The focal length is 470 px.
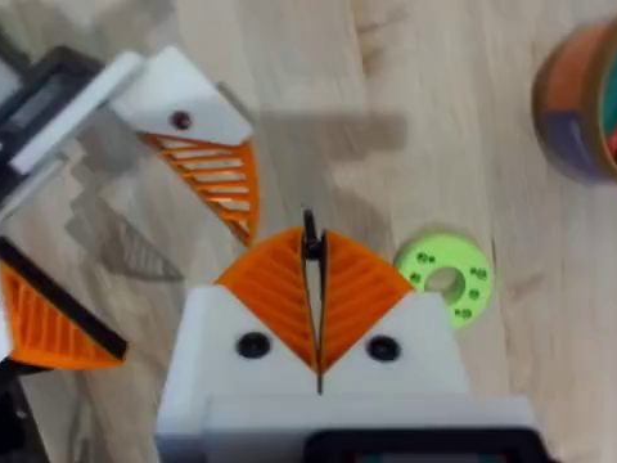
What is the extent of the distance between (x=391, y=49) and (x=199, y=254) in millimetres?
239

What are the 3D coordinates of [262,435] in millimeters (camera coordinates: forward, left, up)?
(103, 10, -45)

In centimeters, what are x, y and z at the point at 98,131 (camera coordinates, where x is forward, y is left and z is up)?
(38.3, 17.2, 8.2)

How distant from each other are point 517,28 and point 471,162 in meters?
0.12

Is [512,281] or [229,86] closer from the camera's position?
[229,86]

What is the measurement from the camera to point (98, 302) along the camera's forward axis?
415 mm

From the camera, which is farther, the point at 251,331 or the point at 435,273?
the point at 435,273

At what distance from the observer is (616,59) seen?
321mm

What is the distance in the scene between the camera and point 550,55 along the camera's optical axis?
39.6 cm

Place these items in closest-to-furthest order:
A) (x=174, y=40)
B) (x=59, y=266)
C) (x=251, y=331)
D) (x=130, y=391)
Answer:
1. (x=251, y=331)
2. (x=174, y=40)
3. (x=59, y=266)
4. (x=130, y=391)

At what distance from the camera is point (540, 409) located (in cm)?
48.2

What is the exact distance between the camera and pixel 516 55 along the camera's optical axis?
1.315ft

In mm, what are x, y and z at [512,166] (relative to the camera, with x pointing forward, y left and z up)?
(422, -183, 58)

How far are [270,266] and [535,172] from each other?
34.1 cm

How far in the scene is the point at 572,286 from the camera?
0.46m

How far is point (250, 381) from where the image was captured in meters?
0.13

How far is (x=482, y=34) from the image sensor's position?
39.4 centimetres

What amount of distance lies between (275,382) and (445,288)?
34.0 centimetres

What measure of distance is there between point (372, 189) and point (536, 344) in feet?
0.75

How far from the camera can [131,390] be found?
1.433 ft

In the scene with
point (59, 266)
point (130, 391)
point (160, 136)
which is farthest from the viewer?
point (130, 391)

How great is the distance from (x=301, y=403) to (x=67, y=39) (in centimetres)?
37.0

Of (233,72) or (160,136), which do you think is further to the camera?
(233,72)
